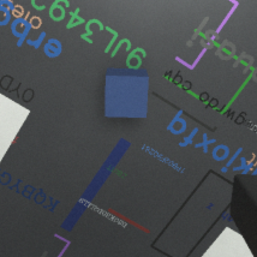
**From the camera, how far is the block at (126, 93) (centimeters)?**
28.0

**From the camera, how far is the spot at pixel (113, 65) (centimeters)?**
30.5

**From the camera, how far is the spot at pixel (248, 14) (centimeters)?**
29.3

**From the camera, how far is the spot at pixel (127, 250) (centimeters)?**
36.7

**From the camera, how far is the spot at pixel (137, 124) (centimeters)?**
32.3

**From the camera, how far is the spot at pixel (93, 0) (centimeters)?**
28.7

